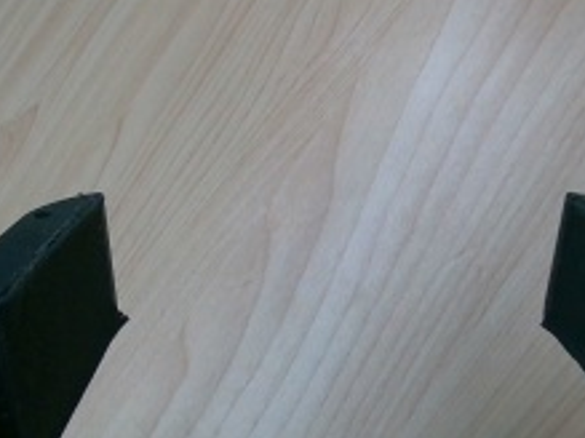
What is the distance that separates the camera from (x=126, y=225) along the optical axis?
240 millimetres

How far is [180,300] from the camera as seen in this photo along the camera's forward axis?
0.705 feet

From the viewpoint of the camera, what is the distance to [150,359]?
212mm

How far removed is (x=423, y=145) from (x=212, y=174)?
0.08 metres

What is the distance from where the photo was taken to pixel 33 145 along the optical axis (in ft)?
0.94

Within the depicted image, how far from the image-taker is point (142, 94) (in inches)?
10.35

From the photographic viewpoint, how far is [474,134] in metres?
0.19

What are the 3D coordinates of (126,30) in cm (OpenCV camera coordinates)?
(-8.0, -9.1, 28.4)

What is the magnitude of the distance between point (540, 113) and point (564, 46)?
24 millimetres

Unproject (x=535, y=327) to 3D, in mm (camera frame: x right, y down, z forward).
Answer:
(68, 30, 160)

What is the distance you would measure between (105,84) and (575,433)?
0.24 meters

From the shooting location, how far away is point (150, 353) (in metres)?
0.21

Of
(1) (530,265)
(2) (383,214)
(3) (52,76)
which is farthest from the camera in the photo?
(3) (52,76)

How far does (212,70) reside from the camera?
0.815 ft

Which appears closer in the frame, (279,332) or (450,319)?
(450,319)

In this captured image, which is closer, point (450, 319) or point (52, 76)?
point (450, 319)

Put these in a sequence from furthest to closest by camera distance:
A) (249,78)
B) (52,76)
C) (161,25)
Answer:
(52,76), (161,25), (249,78)

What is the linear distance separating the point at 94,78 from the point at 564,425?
0.25 metres

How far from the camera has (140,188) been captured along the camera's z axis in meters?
0.24

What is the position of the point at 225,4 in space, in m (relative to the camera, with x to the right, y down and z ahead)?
(-0.029, -0.094, 0.258)

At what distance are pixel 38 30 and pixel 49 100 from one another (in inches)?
2.05

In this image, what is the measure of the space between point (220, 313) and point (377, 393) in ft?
0.21

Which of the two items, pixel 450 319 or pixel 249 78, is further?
pixel 249 78
